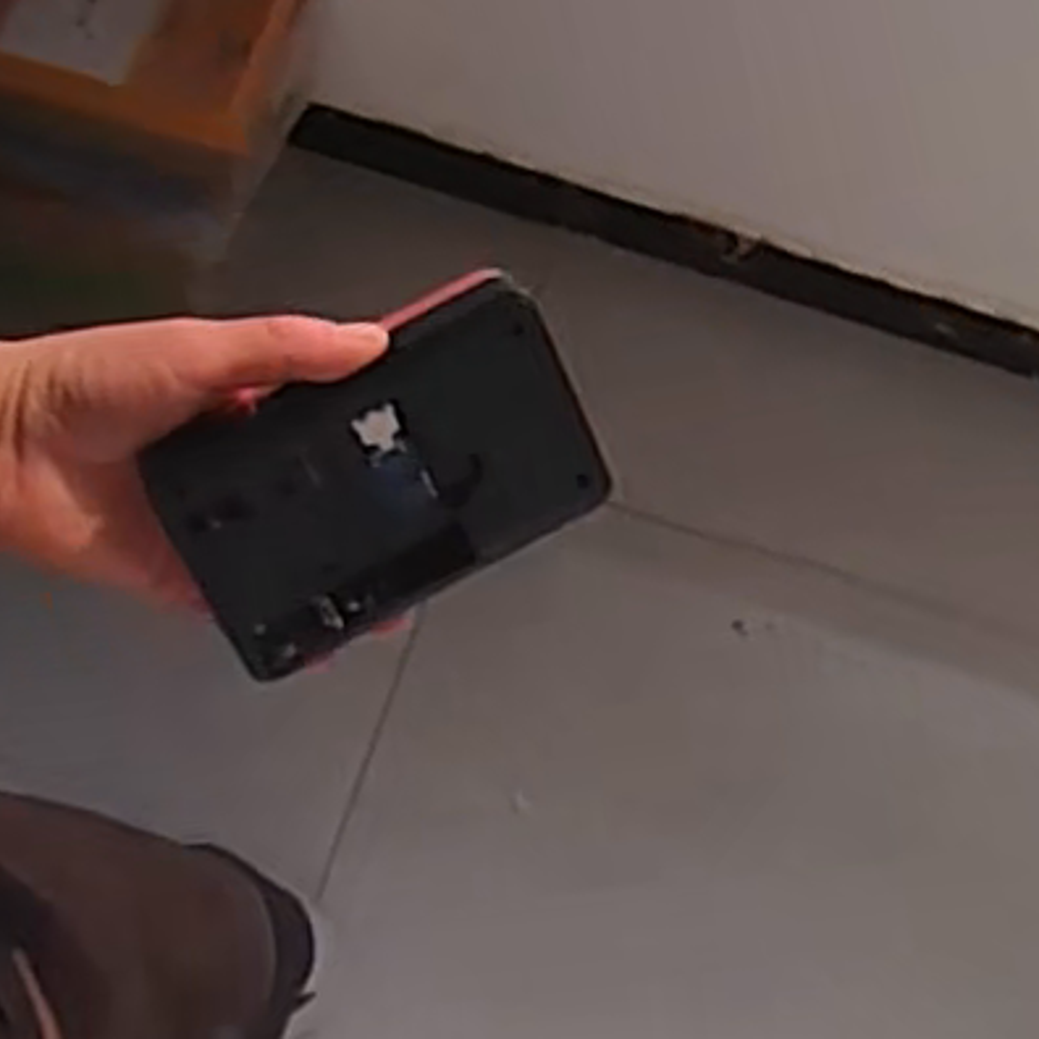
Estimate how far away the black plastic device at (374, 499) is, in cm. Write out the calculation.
Opposite edges: (189, 574), (565, 371)
Physical span ≈ 11.9 cm
Apparent span = √((565 - 189)² + (574 - 371)²) = 427 px
Focal length ≈ 1750 px
Distance = focal length × physical span / apparent span = 1750 × 11.9 / 427 = 48.8 cm
